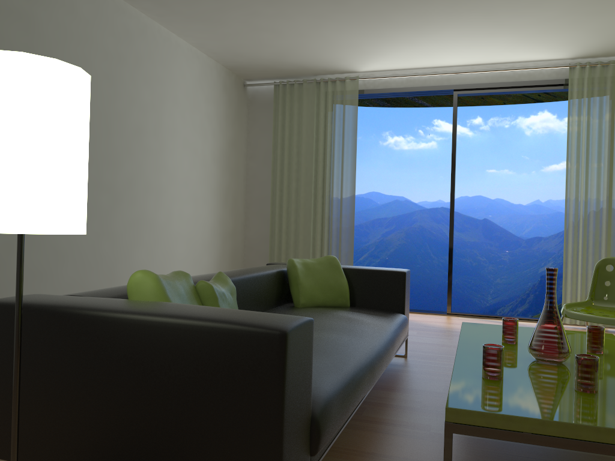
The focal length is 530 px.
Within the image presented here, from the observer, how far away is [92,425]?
1510 mm

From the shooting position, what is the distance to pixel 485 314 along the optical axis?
5.67m

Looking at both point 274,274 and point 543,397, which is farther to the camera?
point 274,274

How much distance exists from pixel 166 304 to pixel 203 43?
4.05m

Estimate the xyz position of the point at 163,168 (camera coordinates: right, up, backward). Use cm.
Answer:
(-129, 55, -477)

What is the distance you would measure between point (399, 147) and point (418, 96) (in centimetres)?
120

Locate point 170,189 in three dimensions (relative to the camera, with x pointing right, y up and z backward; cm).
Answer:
(-126, 37, -490)

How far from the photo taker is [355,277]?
3.65 metres

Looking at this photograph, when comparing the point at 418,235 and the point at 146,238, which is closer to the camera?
the point at 146,238

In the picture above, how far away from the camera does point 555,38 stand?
471cm

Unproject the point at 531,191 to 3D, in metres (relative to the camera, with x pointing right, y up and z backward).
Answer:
(4.69, 0.81, -11.17)

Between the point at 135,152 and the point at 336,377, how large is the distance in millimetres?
3133

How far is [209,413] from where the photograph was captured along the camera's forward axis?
4.58ft

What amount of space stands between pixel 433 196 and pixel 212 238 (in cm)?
722

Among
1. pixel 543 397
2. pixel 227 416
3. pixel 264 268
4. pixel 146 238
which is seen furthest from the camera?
pixel 146 238

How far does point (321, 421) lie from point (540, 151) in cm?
1088

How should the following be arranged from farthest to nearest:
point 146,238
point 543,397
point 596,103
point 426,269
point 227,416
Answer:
point 426,269, point 596,103, point 146,238, point 543,397, point 227,416

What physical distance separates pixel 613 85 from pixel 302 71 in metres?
3.13

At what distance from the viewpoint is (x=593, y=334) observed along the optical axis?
245cm

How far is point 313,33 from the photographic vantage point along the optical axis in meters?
4.76

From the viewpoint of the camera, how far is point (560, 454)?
215cm

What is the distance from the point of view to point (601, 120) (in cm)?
518

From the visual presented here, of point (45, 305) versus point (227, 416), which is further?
point (45, 305)
